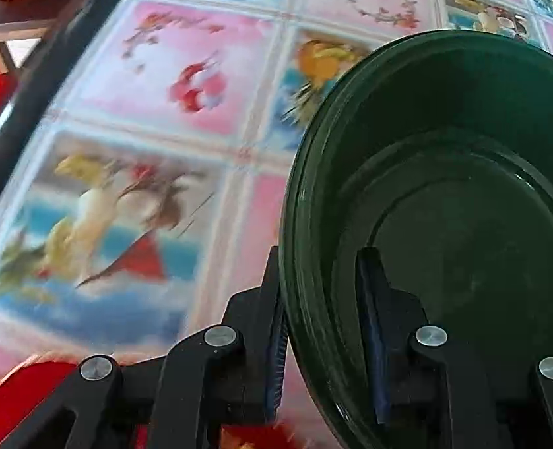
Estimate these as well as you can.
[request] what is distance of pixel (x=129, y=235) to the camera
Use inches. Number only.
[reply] 8.8
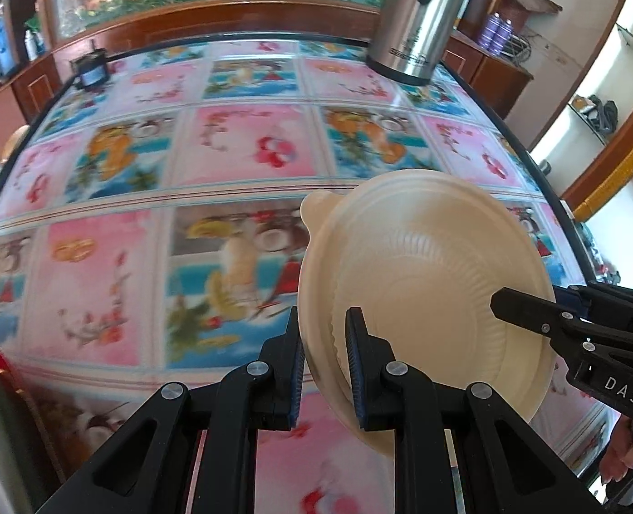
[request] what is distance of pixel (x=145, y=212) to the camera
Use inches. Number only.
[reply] 7.8
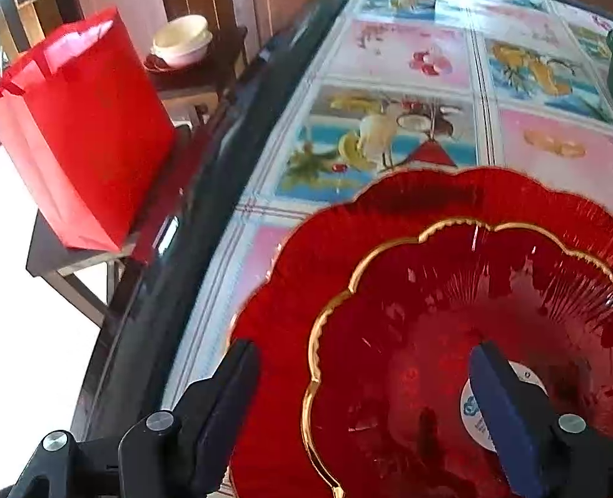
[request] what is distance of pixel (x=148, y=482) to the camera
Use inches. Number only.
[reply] 2.3
